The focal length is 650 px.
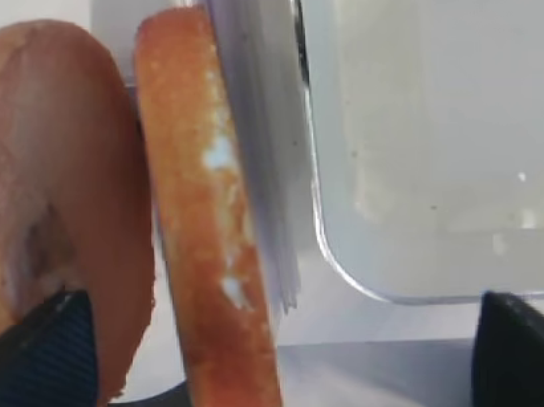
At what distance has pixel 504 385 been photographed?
0.349 ft

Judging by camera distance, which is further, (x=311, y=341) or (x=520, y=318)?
(x=311, y=341)

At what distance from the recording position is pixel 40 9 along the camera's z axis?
192 millimetres

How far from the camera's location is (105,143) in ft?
0.548

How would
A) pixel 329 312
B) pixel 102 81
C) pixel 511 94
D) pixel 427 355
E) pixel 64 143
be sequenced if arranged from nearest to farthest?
pixel 64 143, pixel 102 81, pixel 511 94, pixel 329 312, pixel 427 355

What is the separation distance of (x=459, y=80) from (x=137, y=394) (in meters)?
0.170

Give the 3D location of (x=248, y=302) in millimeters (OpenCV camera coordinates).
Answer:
(-4, 18, 116)

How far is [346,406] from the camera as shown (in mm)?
533

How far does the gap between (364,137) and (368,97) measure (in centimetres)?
1.3

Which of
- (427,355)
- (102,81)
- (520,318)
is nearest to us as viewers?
(520,318)

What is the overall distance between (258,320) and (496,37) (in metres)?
0.116

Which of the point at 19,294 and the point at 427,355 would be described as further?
the point at 427,355

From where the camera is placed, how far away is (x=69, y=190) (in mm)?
146

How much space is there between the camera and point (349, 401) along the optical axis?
0.530 meters

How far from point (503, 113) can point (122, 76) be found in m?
0.116

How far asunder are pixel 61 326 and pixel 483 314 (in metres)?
0.070

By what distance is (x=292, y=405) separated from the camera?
54.1 centimetres

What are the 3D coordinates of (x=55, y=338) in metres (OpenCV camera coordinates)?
(-0.034, 0.021, 0.103)

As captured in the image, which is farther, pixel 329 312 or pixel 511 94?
pixel 329 312

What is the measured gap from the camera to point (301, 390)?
53.3 cm

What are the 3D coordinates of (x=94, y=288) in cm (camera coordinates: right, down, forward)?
(-4.1, 2.0, 15.4)

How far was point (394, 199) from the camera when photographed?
211 millimetres

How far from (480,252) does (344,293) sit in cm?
4.9
